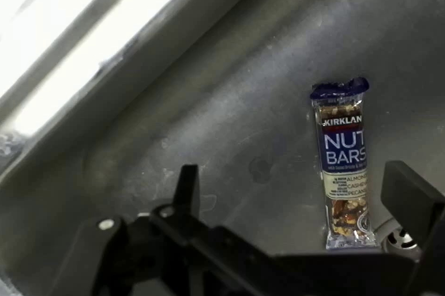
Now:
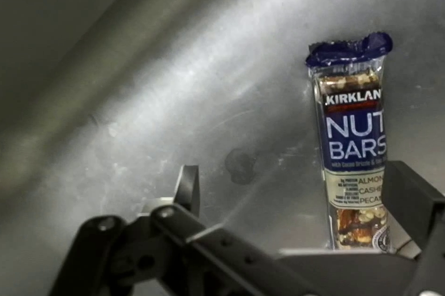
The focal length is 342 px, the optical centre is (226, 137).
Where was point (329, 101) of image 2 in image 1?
[326, 123]
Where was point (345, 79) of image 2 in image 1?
[337, 108]
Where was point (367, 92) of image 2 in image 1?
[352, 117]
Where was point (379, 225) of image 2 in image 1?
[361, 211]
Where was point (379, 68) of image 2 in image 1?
[360, 101]
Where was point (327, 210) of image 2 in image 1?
[324, 201]
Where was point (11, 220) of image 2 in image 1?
[91, 212]
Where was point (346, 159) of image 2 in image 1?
[338, 163]
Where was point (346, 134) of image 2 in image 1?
[338, 146]
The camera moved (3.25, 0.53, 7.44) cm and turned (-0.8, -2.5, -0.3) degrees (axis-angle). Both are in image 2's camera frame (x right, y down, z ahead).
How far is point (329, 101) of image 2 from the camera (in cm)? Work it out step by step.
In image 1: (326, 123)
Lens distortion: small
Corrected for the turn = (326, 123) rotated by (0.8, 2.5, 0.3) degrees = (343, 119)
Disparity in y = 119 − 101 = 18 px
Pixels from centre = 119 − 137 = -18 px
Depth = (focal length × move down − pixels from centre × move ahead) / disparity = (342 × 0.53 − (-18) × 7.44) / 18 = (181.26 − (-133.92)) / 18 = 315.18 / 18 = 17.5 cm
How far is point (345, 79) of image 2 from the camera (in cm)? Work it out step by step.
In image 1: (337, 108)
Lens distortion: small
Corrected for the turn = (337, 108) rotated by (0.8, 2.5, 0.3) degrees = (354, 103)
Disparity in y = 103 − 79 = 24 px
Pixels from centre = 103 − 137 = -34 px
Depth = (focal length × move down − pixels from centre × move ahead) / disparity = (342 × 0.53 − (-34) × 7.44) / 24 = (181.26 − (-252.96)) / 24 = 434.22 / 24 = 18.1 cm
